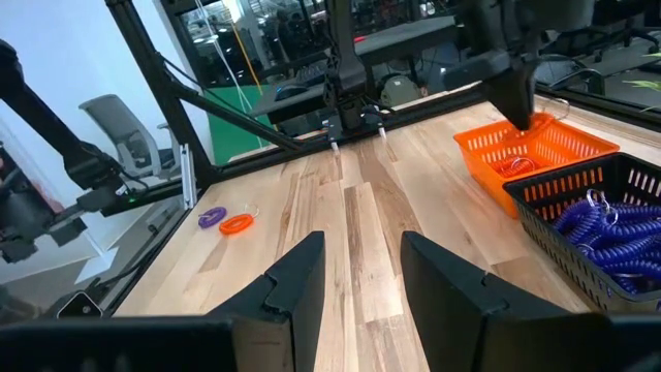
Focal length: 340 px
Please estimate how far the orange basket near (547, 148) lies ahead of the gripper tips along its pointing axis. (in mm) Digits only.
310

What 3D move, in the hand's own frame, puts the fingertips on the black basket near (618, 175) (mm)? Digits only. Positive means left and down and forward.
[-249, 41, 195]

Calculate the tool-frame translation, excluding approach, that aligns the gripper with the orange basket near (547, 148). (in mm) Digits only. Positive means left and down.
[-253, 45]

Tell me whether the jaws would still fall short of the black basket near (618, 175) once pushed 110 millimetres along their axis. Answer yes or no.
yes

